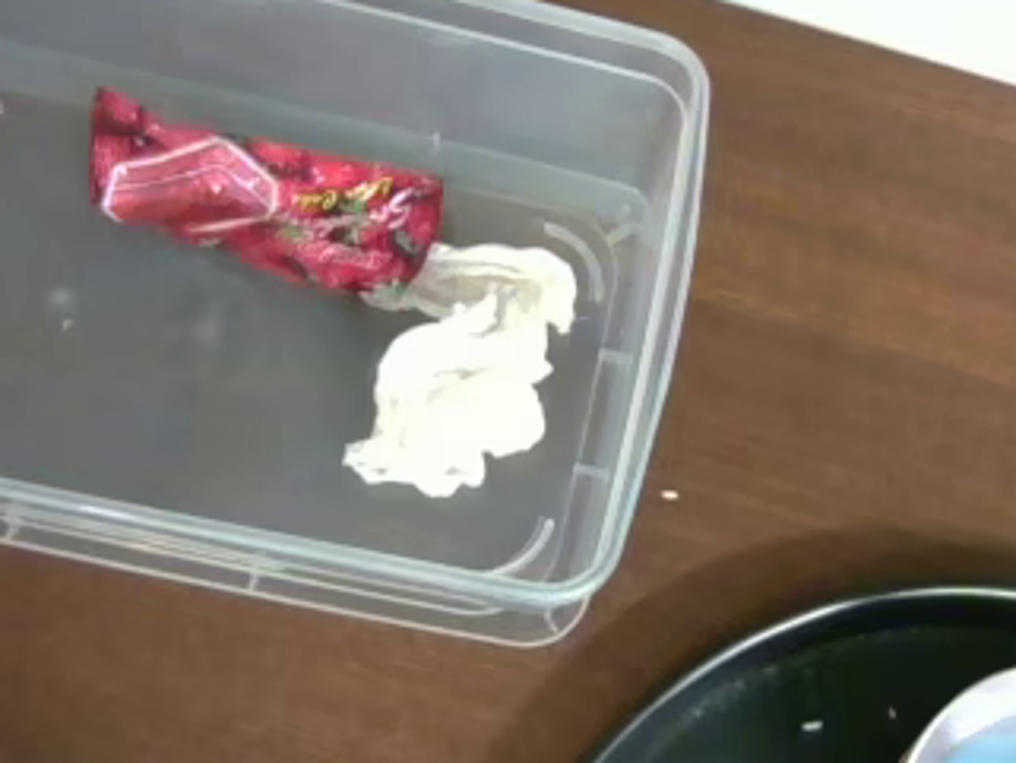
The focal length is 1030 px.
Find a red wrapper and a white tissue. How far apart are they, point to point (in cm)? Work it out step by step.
Red wrapper: at (324, 220), depth ≈ 38.0 cm
White tissue: at (495, 289), depth ≈ 37.2 cm
Offset across the image ≈ 7.0 cm
Depth offset = 38.0 - 37.2 = 0.8 cm
Total distance = √(offset across the image² + depth offset²) = √(7.0² + 0.8²) = 7.0 cm
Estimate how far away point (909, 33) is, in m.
0.461
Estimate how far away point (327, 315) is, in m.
0.394
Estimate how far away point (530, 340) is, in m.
0.370
